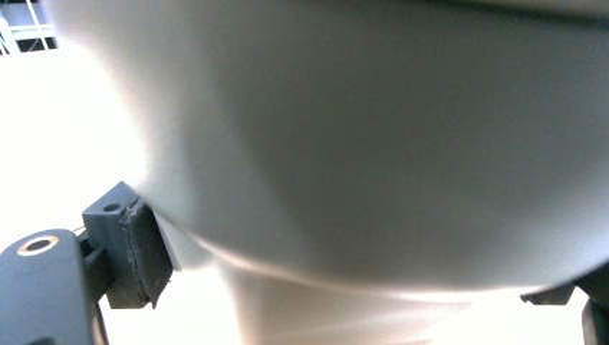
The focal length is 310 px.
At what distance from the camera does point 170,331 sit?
4.76 inches

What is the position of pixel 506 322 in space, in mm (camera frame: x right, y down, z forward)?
(96, 71, 147)

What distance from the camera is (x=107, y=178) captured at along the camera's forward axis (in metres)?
0.177

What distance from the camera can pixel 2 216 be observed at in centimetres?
15.6

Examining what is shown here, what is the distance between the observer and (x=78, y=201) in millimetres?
161

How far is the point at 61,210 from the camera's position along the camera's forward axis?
15.6cm

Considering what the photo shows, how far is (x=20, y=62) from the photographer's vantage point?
30.2 centimetres

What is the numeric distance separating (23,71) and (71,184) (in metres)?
0.201

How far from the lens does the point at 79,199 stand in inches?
6.38

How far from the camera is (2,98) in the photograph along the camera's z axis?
0.241 meters

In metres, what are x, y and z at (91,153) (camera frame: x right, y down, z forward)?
(-0.134, -0.012, 0.194)

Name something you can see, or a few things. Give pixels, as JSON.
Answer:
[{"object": "pale jar wall", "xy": [374, 144]}]
